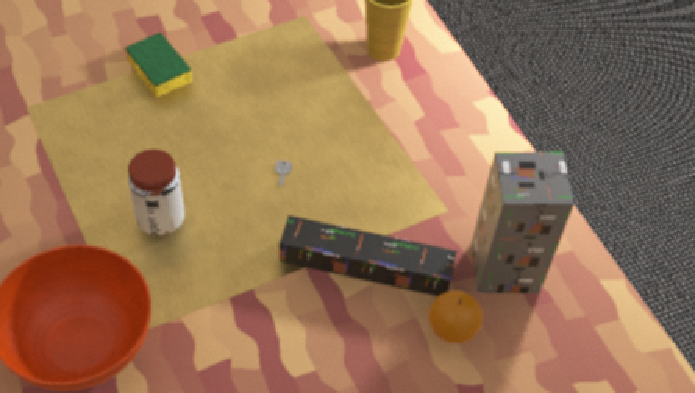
The depth of the box at (367, 256) is 116.9 centimeters.
Measured from the camera, the closer of pixel (386, 13) and the bowl at (69, 317) is the bowl at (69, 317).
The cup at (386, 19) sits 136.3 centimeters from the camera.
The distance from the camera to the jar at (155, 192) comes out to 115.5 centimeters.
distance from the jar at (155, 192) to the bowl at (69, 317) is roughly 18.0 centimeters
The distance from the box at (367, 256) to the cup at (386, 19) is 36.9 centimeters.
Between pixel (455, 114) and pixel (36, 267), the object deeper in the scene is pixel (455, 114).
